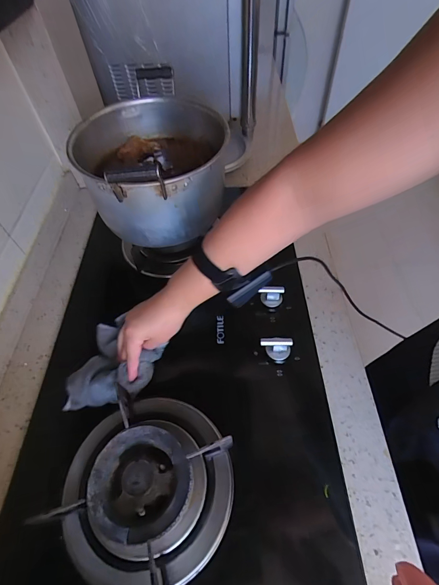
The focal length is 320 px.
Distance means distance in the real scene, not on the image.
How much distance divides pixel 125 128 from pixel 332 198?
42.1 centimetres

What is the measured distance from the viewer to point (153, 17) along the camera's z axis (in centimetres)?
72.2

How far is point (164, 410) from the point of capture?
0.435m

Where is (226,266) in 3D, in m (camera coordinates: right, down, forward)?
(0.009, -0.030, 0.366)

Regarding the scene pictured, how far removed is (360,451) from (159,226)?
0.405m

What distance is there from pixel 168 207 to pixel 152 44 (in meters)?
0.526

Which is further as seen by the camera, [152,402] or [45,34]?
[45,34]

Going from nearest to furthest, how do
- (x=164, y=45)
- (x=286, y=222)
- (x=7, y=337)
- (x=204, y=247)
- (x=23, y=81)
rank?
(x=286, y=222) → (x=204, y=247) → (x=7, y=337) → (x=23, y=81) → (x=164, y=45)

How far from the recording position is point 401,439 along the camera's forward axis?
437 mm

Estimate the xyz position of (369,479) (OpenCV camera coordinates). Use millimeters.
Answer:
(183, 227, 385)

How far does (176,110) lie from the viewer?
1.769 ft

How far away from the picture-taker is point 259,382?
708 millimetres

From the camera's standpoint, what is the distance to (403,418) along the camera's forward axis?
0.416m

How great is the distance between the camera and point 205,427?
1.357 ft

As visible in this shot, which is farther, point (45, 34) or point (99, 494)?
point (45, 34)

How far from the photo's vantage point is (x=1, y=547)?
1.406ft

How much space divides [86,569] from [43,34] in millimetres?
748

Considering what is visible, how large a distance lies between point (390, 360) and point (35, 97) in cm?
80.7

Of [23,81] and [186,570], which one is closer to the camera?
[186,570]

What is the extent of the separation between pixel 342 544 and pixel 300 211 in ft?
2.034

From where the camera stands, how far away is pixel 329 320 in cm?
51.5

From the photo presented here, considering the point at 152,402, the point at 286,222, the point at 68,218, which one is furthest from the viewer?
the point at 68,218

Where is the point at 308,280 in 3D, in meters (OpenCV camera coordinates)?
(0.157, -0.022, 0.559)
